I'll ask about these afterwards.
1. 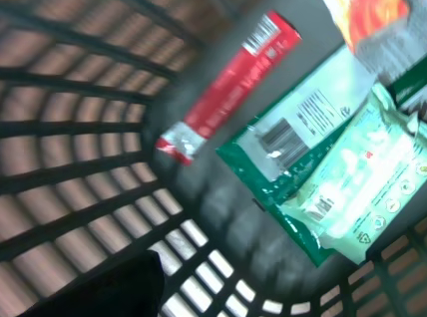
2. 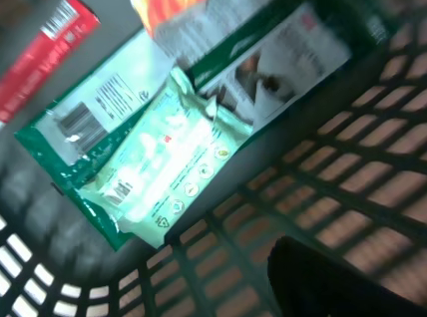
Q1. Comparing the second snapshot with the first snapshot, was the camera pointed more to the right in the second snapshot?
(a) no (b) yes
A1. b

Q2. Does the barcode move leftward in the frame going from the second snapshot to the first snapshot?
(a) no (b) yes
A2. a

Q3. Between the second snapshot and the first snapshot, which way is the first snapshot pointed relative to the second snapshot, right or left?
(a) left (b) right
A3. a

